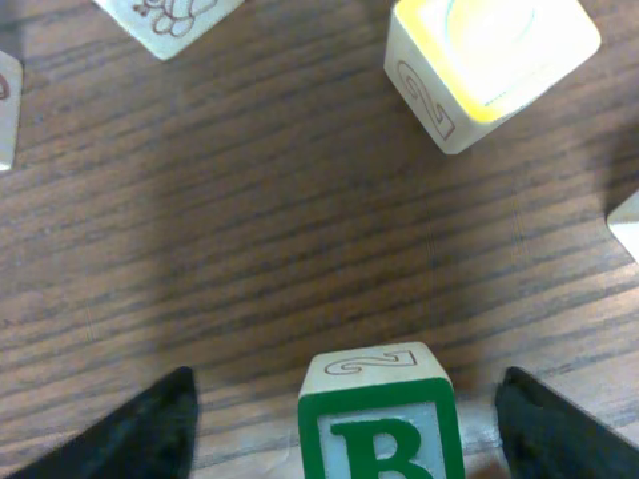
Query: If I wanted my jaws lined up with the block near column 377, row 403, how far would I slide sideways?
Result: 0.007 m to the right
Query: Please report the distance between the lens and the block near column 377, row 403.
A) 0.082 m
B) 0.044 m
Result: A)
